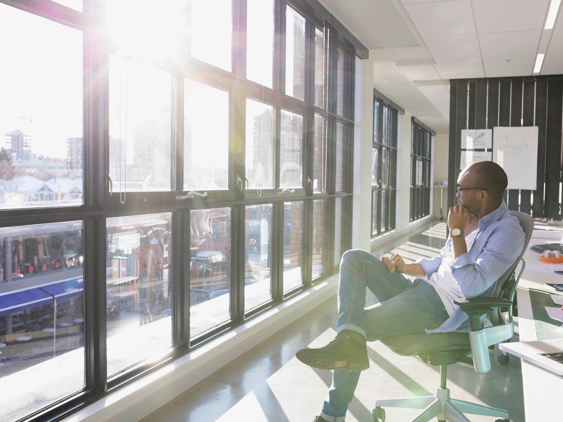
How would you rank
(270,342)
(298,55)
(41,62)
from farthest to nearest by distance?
1. (298,55)
2. (270,342)
3. (41,62)

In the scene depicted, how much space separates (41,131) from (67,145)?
0.50ft

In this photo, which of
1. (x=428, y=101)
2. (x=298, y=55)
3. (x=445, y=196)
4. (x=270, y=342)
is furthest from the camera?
(x=445, y=196)

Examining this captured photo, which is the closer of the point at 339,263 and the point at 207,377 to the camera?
the point at 207,377

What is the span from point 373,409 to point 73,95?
2129 mm

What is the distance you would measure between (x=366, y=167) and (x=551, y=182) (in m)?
3.16

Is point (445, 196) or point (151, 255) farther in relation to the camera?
point (445, 196)

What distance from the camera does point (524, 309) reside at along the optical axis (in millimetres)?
2010

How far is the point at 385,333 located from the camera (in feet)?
7.37

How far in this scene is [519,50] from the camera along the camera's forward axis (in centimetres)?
603

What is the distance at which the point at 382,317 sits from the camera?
88.6 inches

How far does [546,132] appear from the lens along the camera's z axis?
7.34 metres

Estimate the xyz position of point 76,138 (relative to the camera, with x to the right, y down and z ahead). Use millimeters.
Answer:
(-907, -323, 2176)

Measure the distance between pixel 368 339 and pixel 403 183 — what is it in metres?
9.85

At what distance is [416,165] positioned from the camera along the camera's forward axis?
44.0ft

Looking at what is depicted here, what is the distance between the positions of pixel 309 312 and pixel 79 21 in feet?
10.8

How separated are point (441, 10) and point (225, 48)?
2.48 m

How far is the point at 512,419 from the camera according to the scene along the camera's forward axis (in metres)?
2.51

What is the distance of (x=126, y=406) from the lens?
237 centimetres

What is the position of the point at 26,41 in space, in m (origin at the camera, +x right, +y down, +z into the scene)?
(-1.00, -0.66, 1.93)

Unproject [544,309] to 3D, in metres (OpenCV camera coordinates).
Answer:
(1.08, 0.40, 2.01)

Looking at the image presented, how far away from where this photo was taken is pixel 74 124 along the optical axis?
2.16 m

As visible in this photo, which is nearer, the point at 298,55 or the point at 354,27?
the point at 298,55
